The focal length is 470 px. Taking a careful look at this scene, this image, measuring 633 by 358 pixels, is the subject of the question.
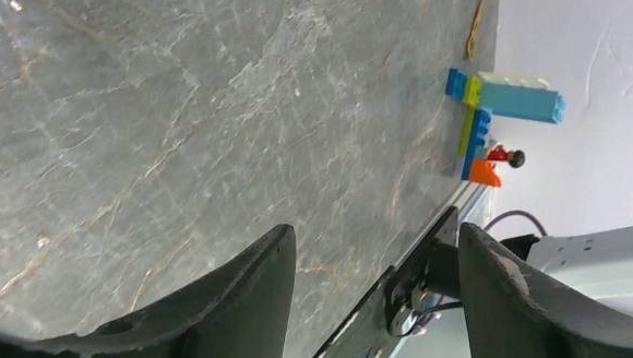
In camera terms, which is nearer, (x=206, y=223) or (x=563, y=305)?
(x=563, y=305)

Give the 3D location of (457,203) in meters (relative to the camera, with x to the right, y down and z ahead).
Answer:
(0.202, 0.035, 0.654)

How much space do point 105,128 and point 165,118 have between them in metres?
0.030

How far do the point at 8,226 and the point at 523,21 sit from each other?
68.0 cm

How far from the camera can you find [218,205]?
0.918ft

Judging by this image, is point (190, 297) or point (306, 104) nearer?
point (190, 297)

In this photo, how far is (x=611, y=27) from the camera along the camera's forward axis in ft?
1.969

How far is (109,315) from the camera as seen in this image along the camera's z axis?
23.7cm

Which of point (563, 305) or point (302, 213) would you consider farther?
point (302, 213)

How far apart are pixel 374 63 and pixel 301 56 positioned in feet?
0.323

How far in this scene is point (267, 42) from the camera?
0.284 meters

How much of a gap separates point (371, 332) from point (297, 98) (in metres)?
0.285

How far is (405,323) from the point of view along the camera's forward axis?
554mm

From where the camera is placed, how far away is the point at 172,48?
0.766ft

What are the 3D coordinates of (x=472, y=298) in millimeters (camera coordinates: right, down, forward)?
(43, 33, 125)

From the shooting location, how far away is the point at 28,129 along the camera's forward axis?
191 millimetres

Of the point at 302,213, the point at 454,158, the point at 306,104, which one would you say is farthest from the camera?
the point at 454,158

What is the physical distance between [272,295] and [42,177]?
0.421 ft

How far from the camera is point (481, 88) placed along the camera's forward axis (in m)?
0.569

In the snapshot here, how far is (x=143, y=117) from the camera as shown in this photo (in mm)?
229

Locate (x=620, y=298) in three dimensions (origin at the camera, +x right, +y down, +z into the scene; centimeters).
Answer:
(53.8, 21.3, 77.0)

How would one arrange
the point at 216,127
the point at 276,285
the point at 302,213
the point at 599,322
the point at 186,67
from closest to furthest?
1. the point at 599,322
2. the point at 276,285
3. the point at 186,67
4. the point at 216,127
5. the point at 302,213

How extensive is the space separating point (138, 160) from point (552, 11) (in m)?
0.628
